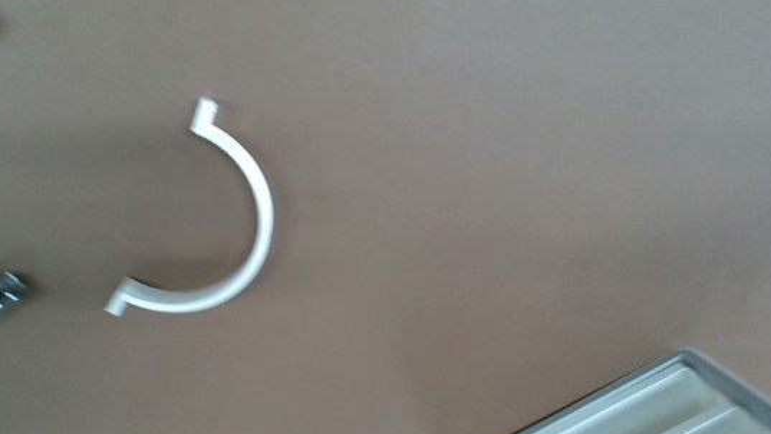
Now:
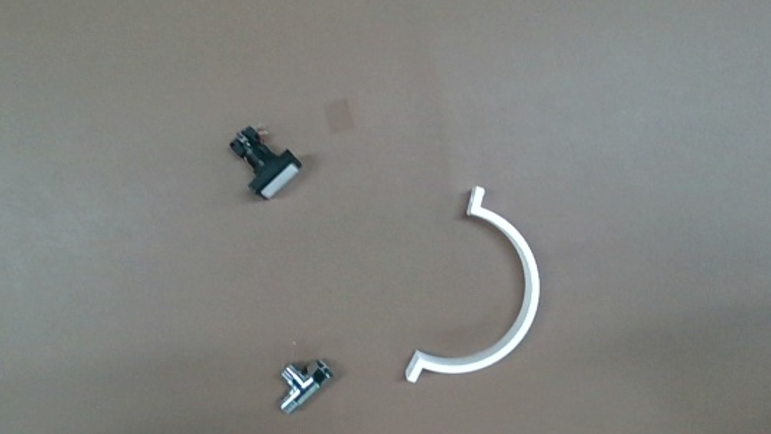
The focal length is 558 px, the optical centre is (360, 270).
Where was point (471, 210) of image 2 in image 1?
[195, 128]
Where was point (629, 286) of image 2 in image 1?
[380, 241]
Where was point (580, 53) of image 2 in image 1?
out of view
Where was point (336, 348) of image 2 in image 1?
[30, 263]
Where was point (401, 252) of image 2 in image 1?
[112, 162]
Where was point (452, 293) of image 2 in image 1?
[174, 220]
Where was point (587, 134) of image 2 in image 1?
[358, 53]
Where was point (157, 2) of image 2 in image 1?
out of view
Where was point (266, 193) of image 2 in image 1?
out of view
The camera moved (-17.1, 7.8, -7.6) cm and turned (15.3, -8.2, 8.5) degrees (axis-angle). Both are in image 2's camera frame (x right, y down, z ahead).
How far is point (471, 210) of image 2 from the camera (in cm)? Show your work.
Same point in image 1: (195, 128)
Lens distortion: small
With the camera's turn undone = (195, 128) rotated by (-15.3, 8.2, -8.5) degrees = (275, 300)
Parallax in x = 275 − 471 = -196 px
Pixels from centre = 275 − 360 = -85 px
Depth = (focal length × move right − pixels from centre × move ahead) / parallax = (558 × (-17.1) − (-85) × (-7.6)) / (-196) = (-9541.8 − 646) / (-196) = -10187.8 / (-196) = 52.0 cm
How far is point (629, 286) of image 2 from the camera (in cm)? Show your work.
Same point in image 1: (380, 241)
Lens distortion: small
With the camera's turn undone = (380, 241) rotated by (-15.3, 8.2, -8.5) degrees = (469, 383)
Parallax in x = 469 − 629 = -160 px
Pixels from centre = 469 − 360 = 109 px
Depth = (focal length × move right − pixels from centre × move ahead) / parallax = (558 × (-17.1) − 109 × (-7.6)) / (-160) = (-9541.8 − (-828.4)) / (-160) = -8713.4 / (-160) = 54.5 cm
